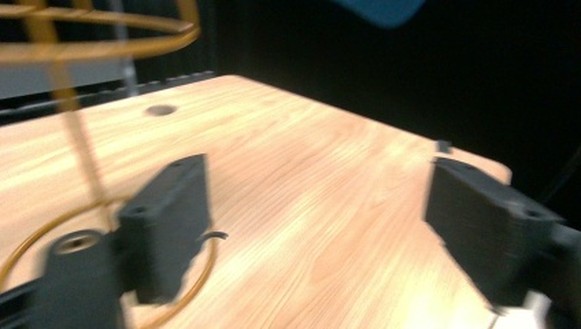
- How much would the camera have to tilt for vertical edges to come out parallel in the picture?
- Approx. 32°.
